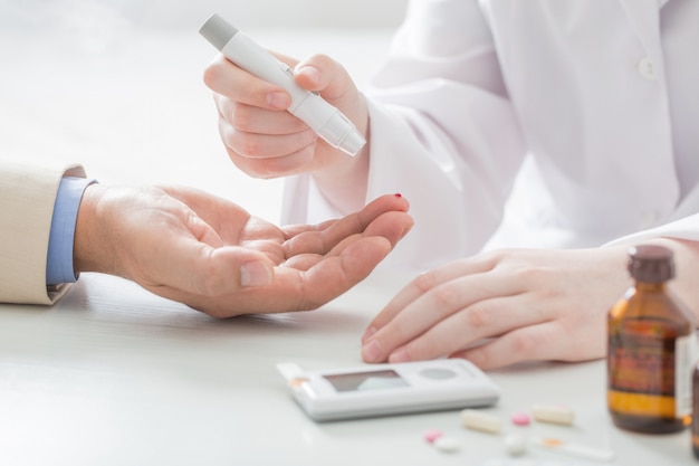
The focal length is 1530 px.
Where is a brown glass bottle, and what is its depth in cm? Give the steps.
Location: (650, 350)
Opposite edges: (650, 245), (652, 433)
Apparent size = √((652 - 650)² + (433 - 245)²) = 188 px
True size ≈ 7.8 cm
Depth = focal length × true size / apparent size = 1530 × 7.8 / 188 = 63.5 cm
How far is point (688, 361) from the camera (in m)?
0.630
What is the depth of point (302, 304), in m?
0.821
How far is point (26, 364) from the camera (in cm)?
74.8
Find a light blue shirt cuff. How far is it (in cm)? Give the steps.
Location: (64, 230)
Opposite edges: (56, 284), (73, 177)
Apparent size = √((73 - 56)² + (284 - 177)²) = 108 px
True size ≈ 6.2 cm
Depth = focal length × true size / apparent size = 1530 × 6.2 / 108 = 87.8 cm
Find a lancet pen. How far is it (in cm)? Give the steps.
Location: (284, 79)
Opposite edges: (208, 21), (362, 146)
Apparent size = √((362 - 208)² + (146 - 21)²) = 198 px
True size ≈ 10.9 cm
Depth = focal length × true size / apparent size = 1530 × 10.9 / 198 = 84.2 cm
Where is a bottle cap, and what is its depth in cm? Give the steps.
Location: (651, 263)
Opposite edges: (629, 256), (673, 269)
Apparent size = √((673 - 629)² + (269 - 256)²) = 46 px
True size ≈ 1.9 cm
Depth = focal length × true size / apparent size = 1530 × 1.9 / 46 = 63.2 cm
